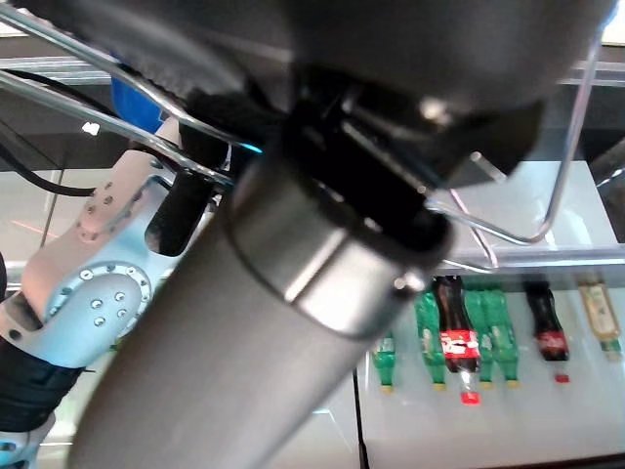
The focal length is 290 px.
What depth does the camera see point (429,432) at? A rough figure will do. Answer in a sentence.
As far as I can tell, point (429,432) is 668 millimetres from the camera.
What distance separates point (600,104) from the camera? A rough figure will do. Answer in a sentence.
Point (600,104) has a depth from the camera of 696 millimetres.
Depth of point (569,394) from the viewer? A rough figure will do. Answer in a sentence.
Point (569,394) is at a depth of 692 millimetres.
